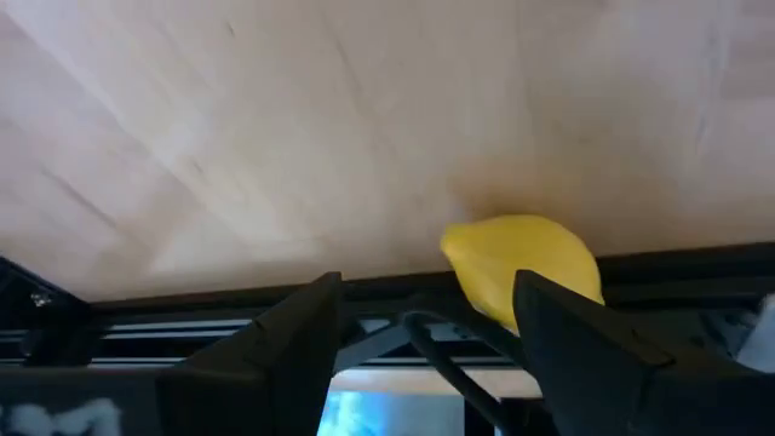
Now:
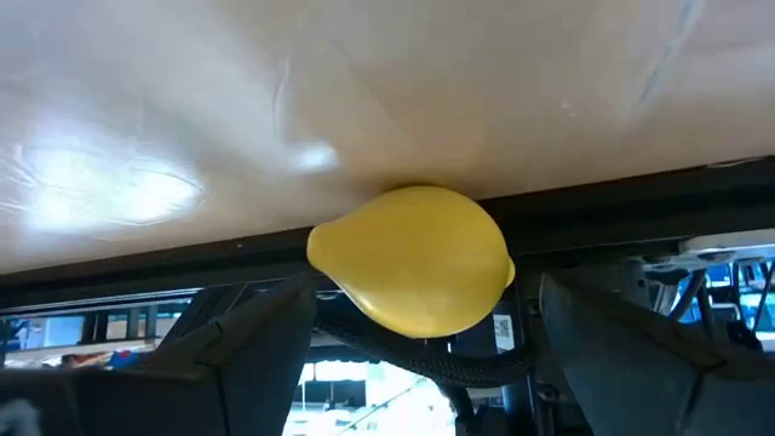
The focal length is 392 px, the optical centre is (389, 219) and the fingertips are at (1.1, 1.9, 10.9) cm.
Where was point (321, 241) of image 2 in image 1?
[454, 237]
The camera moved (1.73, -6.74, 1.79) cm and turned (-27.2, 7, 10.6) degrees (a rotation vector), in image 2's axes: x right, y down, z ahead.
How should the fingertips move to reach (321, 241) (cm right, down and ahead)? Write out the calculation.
Match in image 1: (454, 237)
Lens distortion: small
Corrected for the turn = (454, 237) rotated by (27.2, -7, -10.6) degrees = (393, 32)
Shift in y = 32 − 241 = -209 px
Pixels from centre = 32 − 219 = -187 px
Depth = (focal length × move down − pixels from centre × move ahead) ÷ shift = (392 × (-6.74) − (-187) × 1.79) ÷ (-209) = (-2642.08 − (-334.73)) ÷ (-209) = -2307.35 ÷ (-209) = 11.0 cm
Right of the camera = (x − centre x) × depth ÷ focal length = (321 − 389) × 11.0 ÷ 392 = -1.9 cm
Down from the camera = (y − centre y) × depth ÷ focal length = (241 − 219) × 11.0 ÷ 392 = 0.6 cm
From the fingertips = (right, down, depth) − fingertips = (-1.9, 0.6, 11.0) − (1.1, 1.9, 10.9) = (-3.0, -1.3, 0.1) cm
Would closing now pinch that exact spot? maybe
